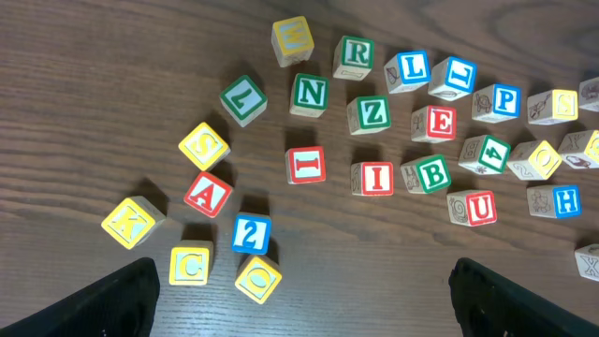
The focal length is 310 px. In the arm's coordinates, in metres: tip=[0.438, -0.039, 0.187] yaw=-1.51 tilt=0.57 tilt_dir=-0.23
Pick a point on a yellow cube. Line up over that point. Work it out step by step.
Yellow cube: at (204, 148)
Spot straight below the gripper: (265, 225)
Gap right in the picture ≈ -0.051 m
Gap up in the picture ≈ 0.062 m
Picture right, in the arm's axes = (cos(yaw), sin(yaw)) = (cos(-1.51), sin(-1.51)) = (0.061, -0.998)
Picture up, in the arm's axes = (-sin(yaw), cos(yaw)) = (0.998, 0.061)
Move = gap right × picture right + gap up × picture up = -0.051 × (0.061, -0.998) + 0.062 × (0.998, 0.061) = (0.059, 0.055) m
Target = tip + move = (0.438, -0.039) + (0.059, 0.055) = (0.497, 0.016) m
Distance to move = √(0.059² + 0.055²) = 0.081 m
Already lined up (within 0.02 m)? 0.081 ≥ 0.02, so no
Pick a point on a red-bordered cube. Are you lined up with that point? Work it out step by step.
Red-bordered cube: at (209, 192)
Spot straight below the gripper: (265, 225)
Gap right in the picture ≈ -0.046 m
Gap up in the picture ≈ 0.027 m
Picture right, in the arm's axes = (cos(yaw), sin(yaw)) = (cos(-1.51), sin(-1.51)) = (0.061, -0.998)
Picture up, in the arm's axes = (-sin(yaw), cos(yaw)) = (0.998, 0.061)
Move = gap right × picture right + gap up × picture up = -0.046 × (0.061, -0.998) + 0.027 × (0.998, 0.061) = (0.024, 0.048) m
Target = tip + move = (0.438, -0.039) + (0.024, 0.048) = (0.462, 0.009) m
Distance to move = √(0.024² + 0.048²) = 0.054 m
Lined up (within 0.02 m)? 0.054 ≥ 0.02, so no
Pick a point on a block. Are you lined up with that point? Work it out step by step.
Block: at (136, 218)
Spot straight below the gripper: (265, 225)
Gap right in the picture ≈ -0.102 m
Gap up in the picture ≈ 0.005 m
Picture right, in the arm's axes = (cos(yaw), sin(yaw)) = (cos(-1.51), sin(-1.51)) = (0.061, -0.998)
Picture up, in the arm's axes = (-sin(yaw), cos(yaw)) = (0.998, 0.061)
Move = gap right × picture right + gap up × picture up = -0.102 × (0.061, -0.998) + 0.005 × (0.998, 0.061) = (-0.001, 0.102) m
Target = tip + move = (0.438, -0.039) + (-0.001, 0.102) = (0.437, 0.063) m
Distance to move = √((-0.001)² + 0.102²) = 0.102 m
Lined up (within 0.02 m)? 0.102 ≥ 0.02, so no
